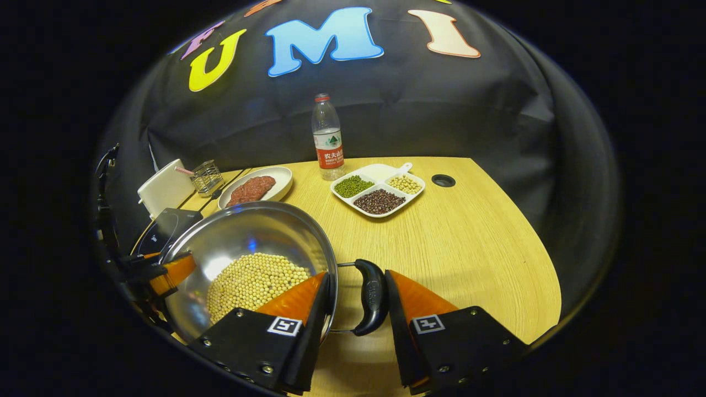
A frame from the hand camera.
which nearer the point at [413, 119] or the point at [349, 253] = The point at [349, 253]
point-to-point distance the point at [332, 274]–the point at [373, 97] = 18.5 inches
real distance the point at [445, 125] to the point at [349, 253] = 17.7 inches
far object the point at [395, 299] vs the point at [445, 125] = The point at [445, 125]
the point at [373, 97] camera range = 15.5 inches
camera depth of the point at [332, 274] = 5.4 inches
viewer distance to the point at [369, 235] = 10.0 inches
